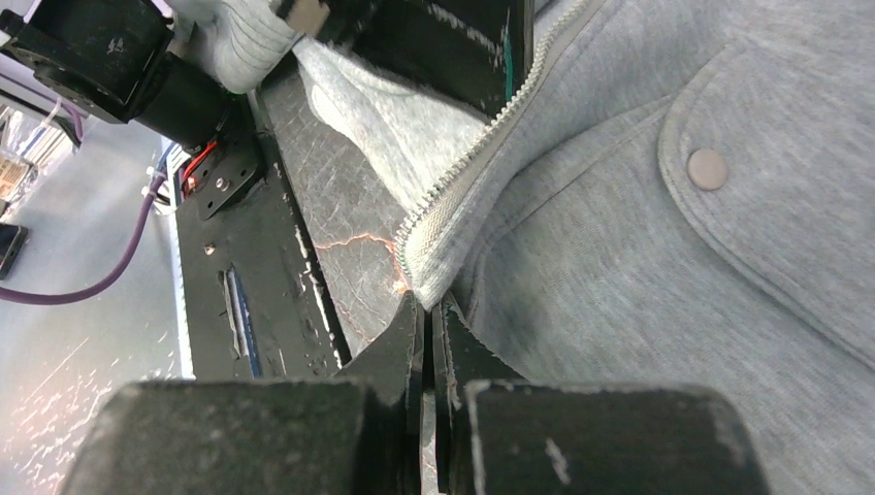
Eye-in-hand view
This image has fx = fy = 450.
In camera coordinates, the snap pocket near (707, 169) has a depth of 16 centimetres.
